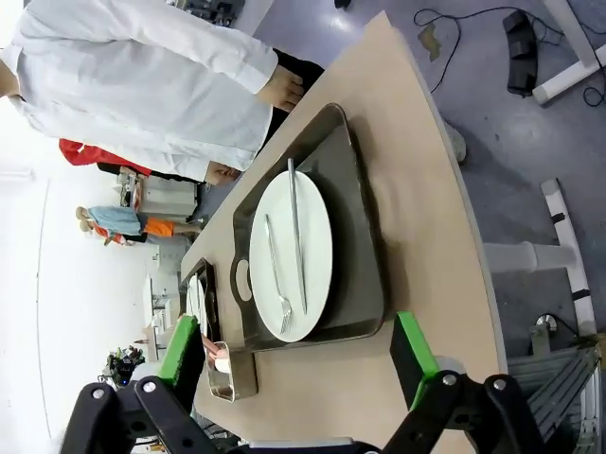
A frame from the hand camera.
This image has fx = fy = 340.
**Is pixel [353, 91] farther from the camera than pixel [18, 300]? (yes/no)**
No.

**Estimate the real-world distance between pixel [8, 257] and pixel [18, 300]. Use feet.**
2.4

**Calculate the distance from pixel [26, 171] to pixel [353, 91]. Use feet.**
20.4

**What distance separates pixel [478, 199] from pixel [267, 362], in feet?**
3.0

